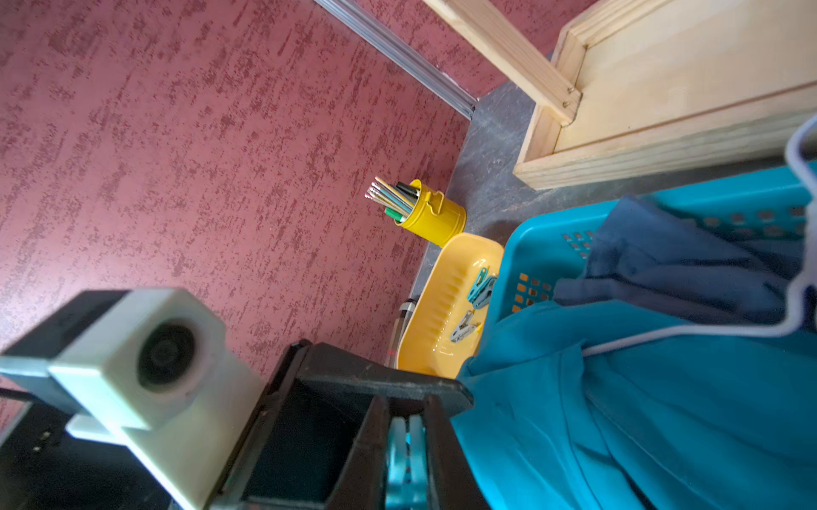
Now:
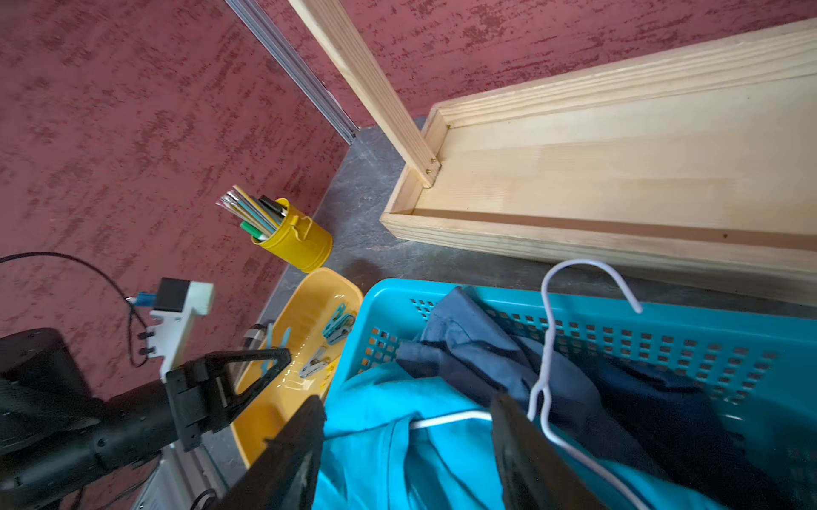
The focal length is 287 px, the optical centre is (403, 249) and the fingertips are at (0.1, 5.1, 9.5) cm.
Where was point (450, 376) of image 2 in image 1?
[633, 301]
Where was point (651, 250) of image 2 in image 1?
out of view
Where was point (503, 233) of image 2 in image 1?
[695, 130]
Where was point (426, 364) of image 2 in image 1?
[594, 298]
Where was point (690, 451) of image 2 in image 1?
out of view
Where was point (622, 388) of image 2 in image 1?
out of view
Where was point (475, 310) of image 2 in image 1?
[664, 219]
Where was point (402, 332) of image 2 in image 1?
[557, 276]
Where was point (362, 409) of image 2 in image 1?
[521, 341]
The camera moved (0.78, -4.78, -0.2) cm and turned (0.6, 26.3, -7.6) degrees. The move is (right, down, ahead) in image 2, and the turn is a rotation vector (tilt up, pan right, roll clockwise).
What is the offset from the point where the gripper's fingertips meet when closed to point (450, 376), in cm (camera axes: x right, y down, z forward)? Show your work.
Same point in image 1: (633, 301)
Lens distortion: small, but non-square pixels can throw off triangulation
Depth ≈ 23.3 cm
Right of the camera ≈ 3.8 cm
Down from the camera ≈ 9.6 cm
Offset = (right, down, depth) - fingertips = (3.8, 9.6, 23.3) - (0.1, 5.1, 9.5) = (3.7, 4.5, 13.8) cm
If I closed now, would that point be between the fingertips? no
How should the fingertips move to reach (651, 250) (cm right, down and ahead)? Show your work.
Same point in image 1: out of view, so can't triangulate
Depth ≈ 24.5 cm
Right of the camera = (x - centre x) · depth / focal length = (651 - 403) · 24.5 / 287 = 21.2 cm
Down from the camera = (y - centre y) · depth / focal length = (250 - 249) · 24.5 / 287 = 0.1 cm
Offset = (right, down, depth) - fingertips = (21.2, 0.1, 24.5) - (0.1, 5.1, 9.5) = (21.1, -5.0, 15.0) cm
If I closed now, would that point be between the fingertips? no
